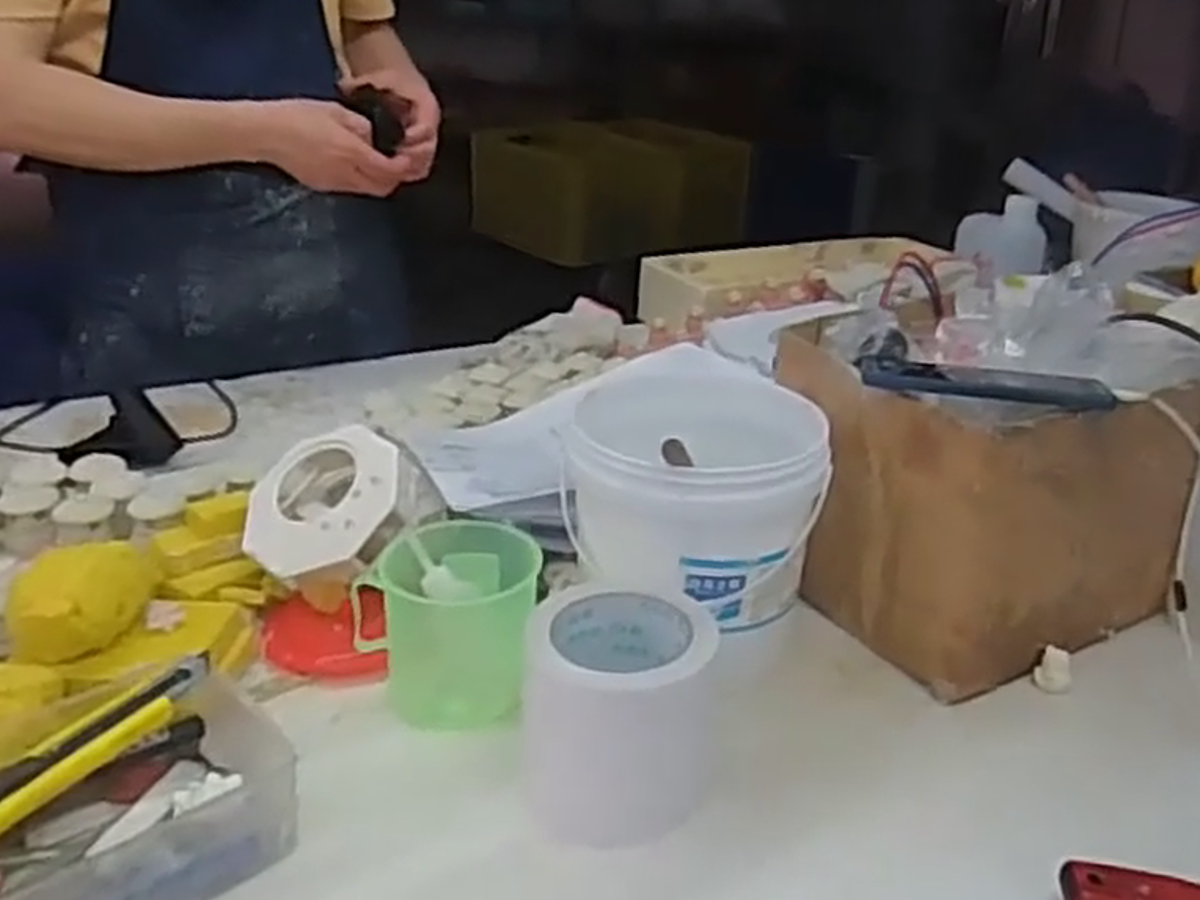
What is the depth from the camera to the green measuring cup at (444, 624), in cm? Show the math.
Edge pixels: (454, 518), (454, 730)
Physical size parallel to the image plane ≈ 13.8 cm
Size in pixels = 730 − 518 = 212 px
Focal length ≈ 1130 px
Depth = focal length × physical size ÷ size in pixels = 1130 × 13.8 ÷ 212 = 73.6 cm
